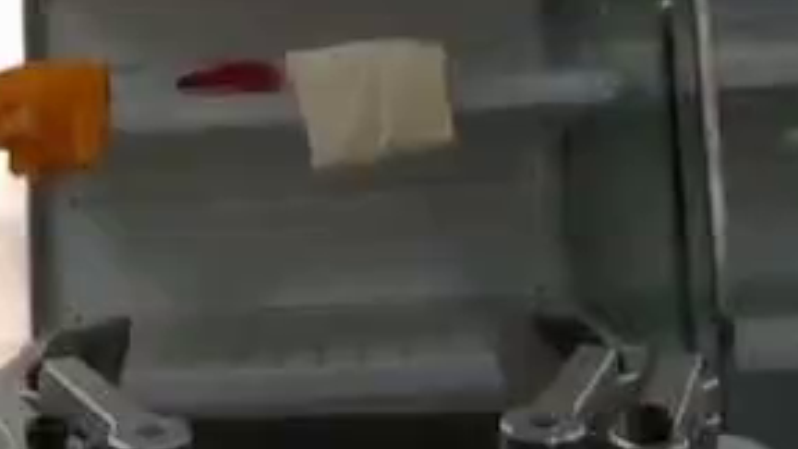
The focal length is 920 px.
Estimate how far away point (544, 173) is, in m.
1.54
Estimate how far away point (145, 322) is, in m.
1.52
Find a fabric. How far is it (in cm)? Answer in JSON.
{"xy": [369, 87], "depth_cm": 119.9}
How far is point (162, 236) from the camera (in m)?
1.58
